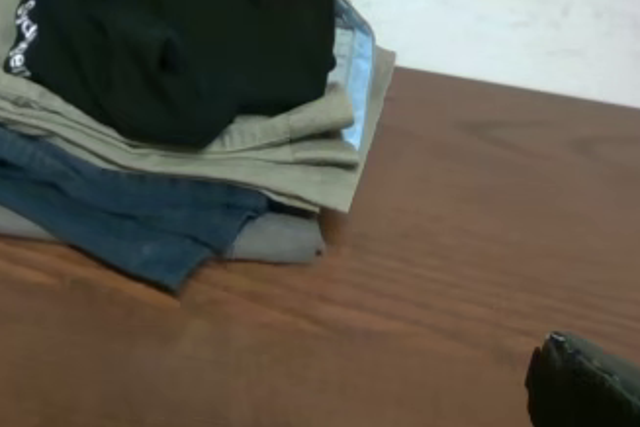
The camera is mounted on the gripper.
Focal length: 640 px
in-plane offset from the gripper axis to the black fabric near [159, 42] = Left by 0.038 m / down by 0.028 m.
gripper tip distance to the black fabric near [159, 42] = 0.260 m.
